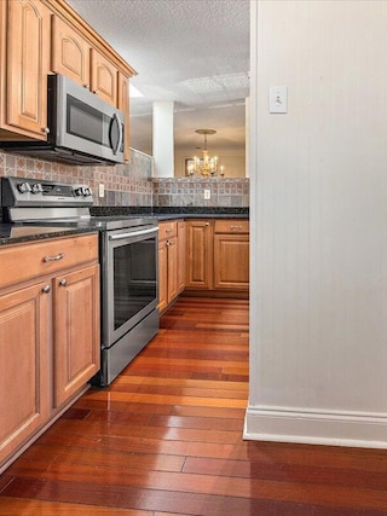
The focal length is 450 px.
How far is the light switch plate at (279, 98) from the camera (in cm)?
179.2
